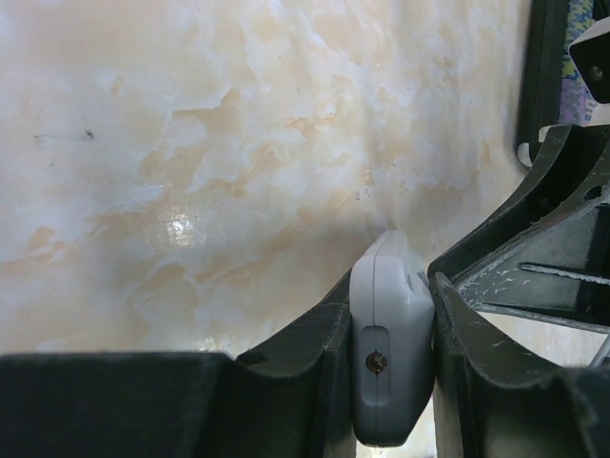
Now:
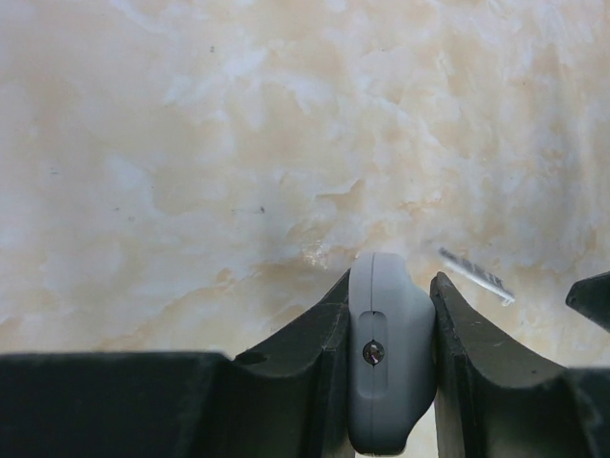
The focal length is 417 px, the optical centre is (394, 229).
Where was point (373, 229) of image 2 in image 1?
[260, 154]
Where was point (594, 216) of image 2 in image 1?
[485, 130]
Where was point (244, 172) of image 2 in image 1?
[45, 76]
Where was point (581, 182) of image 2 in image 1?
[472, 93]
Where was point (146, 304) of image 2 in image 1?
out of view
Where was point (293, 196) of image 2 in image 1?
[138, 113]
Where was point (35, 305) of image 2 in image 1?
out of view
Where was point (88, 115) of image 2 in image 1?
out of view
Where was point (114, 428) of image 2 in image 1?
on the gripper
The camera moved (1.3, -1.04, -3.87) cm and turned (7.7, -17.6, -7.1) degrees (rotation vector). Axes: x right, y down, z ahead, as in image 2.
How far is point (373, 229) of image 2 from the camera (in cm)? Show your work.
In image 1: (260, 154)
Lens distortion: small
With the camera's turn undone = (260, 154) rotated by (-7.7, 17.6, 7.1) degrees = (399, 206)
Shift in x = 399 - 373 = 26 px
Pixels from centre = 399 - 394 = 5 px
Depth = (focal length · move right - pixels from centre · move ahead) / shift = (417 · 1.3 - 5 · (-3.87)) / 26 = (542.1 - (-19.35)) / 26 = 561.45 / 26 = 21.6 cm
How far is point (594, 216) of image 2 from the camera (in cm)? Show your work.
In image 1: (485, 130)
Lens distortion: small
With the camera's turn undone = (485, 130) rotated by (-7.7, 17.6, 7.1) degrees = (640, 201)
Shift in x = 640 - 594 = 46 px
Pixels from centre = 640 - 394 = 246 px
Depth = (focal length · move right - pixels from centre · move ahead) / shift = (417 · 1.3 - 246 · (-3.87)) / 46 = (542.1 - (-952.02)) / 46 = 1494.12 / 46 = 32.5 cm
